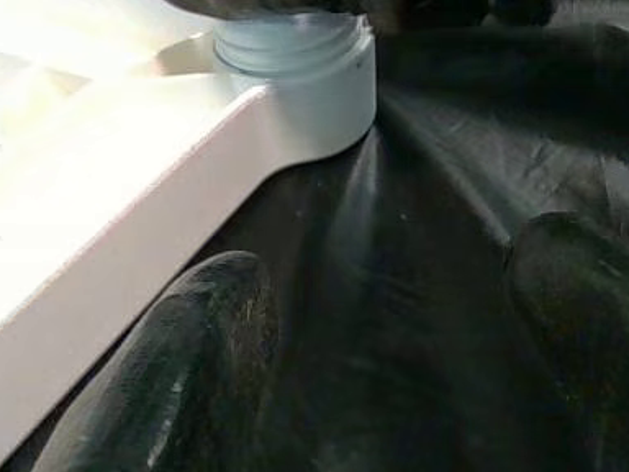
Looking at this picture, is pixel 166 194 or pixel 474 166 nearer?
pixel 166 194

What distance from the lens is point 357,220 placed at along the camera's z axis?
7.93 inches

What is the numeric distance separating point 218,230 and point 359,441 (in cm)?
7.3

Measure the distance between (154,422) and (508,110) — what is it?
188mm

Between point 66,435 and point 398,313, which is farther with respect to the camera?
point 398,313

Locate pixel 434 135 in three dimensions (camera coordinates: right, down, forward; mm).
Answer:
(40, -34, 220)

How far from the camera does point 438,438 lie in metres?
0.15

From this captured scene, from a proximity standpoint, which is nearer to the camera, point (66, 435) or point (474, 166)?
point (66, 435)

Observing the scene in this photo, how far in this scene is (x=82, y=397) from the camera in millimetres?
71

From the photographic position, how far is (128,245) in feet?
0.50

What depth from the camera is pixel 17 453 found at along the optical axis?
149 mm

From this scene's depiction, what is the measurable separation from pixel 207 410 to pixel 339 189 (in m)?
0.15

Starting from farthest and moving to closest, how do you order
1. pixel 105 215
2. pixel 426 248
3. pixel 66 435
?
1. pixel 426 248
2. pixel 105 215
3. pixel 66 435

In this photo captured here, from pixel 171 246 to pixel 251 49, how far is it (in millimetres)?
58

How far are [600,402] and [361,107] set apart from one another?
0.465 feet

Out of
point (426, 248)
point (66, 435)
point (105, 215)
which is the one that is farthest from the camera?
point (426, 248)

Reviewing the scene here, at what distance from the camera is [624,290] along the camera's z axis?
0.241 ft

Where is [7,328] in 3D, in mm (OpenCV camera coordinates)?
(-58, 17, 130)

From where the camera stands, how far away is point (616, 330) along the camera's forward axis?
0.07 m

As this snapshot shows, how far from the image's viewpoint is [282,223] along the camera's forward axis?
202mm

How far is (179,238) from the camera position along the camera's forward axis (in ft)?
0.55

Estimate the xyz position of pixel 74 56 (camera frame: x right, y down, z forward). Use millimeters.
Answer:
(-85, -64, 235)

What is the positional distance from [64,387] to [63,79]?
128mm
